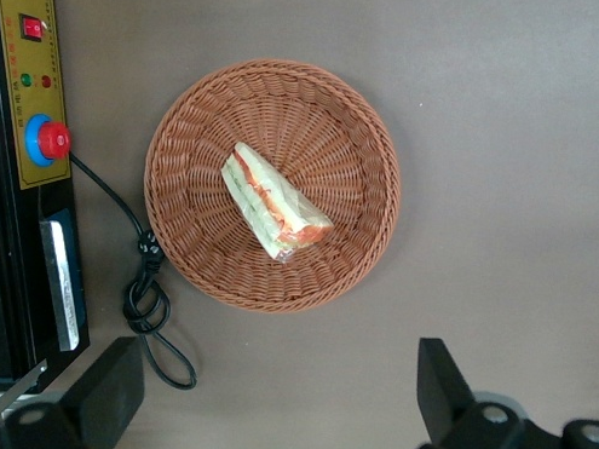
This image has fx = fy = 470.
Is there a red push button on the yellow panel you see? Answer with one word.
Yes
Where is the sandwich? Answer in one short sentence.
The sandwich is in the round wicker basket.
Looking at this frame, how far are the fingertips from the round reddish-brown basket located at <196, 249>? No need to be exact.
43 cm
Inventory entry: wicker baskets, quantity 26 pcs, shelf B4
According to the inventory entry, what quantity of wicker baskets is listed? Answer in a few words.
26 pcs
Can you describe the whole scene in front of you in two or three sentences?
A round woven basket holding a wrapped sandwich sits on a plain grey surface. To the left is a black and yellow device with a red button, and a coiled black cable lies beside it. Two dark gripper fingers reach in from the bottom of the view.
